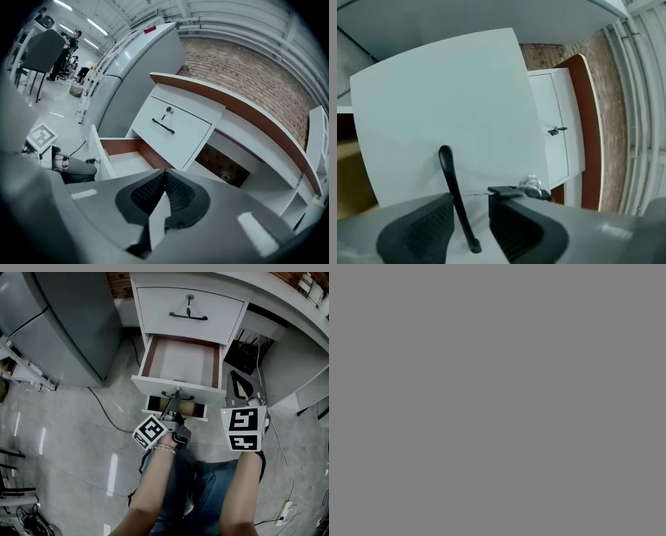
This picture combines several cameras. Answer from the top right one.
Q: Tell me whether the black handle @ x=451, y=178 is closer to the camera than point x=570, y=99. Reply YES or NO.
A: YES
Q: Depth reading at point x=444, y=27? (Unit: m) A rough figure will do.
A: 0.44
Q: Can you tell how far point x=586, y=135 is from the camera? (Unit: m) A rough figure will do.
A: 0.38
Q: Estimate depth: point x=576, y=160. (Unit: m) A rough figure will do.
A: 0.39
